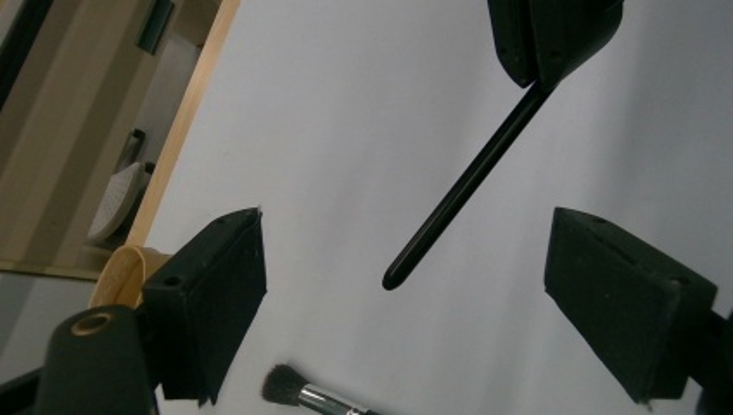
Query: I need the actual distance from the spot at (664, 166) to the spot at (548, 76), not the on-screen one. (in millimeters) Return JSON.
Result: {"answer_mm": 108}
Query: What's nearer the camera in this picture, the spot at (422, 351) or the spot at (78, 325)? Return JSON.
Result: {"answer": "spot at (78, 325)"}
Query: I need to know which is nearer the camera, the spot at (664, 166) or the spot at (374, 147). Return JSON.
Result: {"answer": "spot at (664, 166)"}
